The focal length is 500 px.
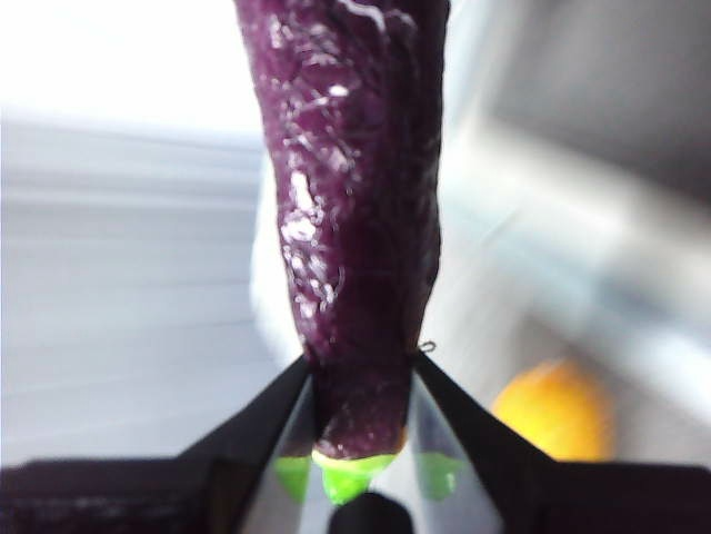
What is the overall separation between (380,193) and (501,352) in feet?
0.634

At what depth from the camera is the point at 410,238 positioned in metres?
0.096

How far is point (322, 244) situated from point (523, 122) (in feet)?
0.603

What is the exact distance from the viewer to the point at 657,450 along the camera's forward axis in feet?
0.635

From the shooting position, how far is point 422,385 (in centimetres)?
10.7

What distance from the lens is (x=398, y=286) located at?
0.329 feet

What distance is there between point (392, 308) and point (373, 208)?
0.075ft

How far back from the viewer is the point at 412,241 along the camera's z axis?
0.097 metres

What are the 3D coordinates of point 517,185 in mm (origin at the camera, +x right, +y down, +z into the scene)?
(76, -40, 249)

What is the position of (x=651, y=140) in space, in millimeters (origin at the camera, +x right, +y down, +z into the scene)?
(108, -47, 190)

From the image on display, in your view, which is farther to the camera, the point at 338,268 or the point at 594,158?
the point at 594,158

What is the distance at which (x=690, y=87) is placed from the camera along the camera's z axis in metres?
0.177

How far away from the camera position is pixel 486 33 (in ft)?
0.868

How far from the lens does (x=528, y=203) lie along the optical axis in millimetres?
242

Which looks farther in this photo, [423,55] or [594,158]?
[594,158]

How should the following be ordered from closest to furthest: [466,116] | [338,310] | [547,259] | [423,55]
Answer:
[423,55] → [338,310] → [547,259] → [466,116]

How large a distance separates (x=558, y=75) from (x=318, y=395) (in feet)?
0.616

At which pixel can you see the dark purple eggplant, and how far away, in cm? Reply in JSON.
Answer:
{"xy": [356, 200], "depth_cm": 8.9}
